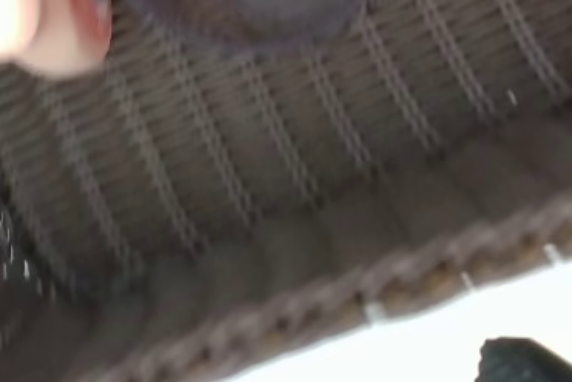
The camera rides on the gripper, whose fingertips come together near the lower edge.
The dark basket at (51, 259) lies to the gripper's left.
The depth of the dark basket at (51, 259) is 13.2in.
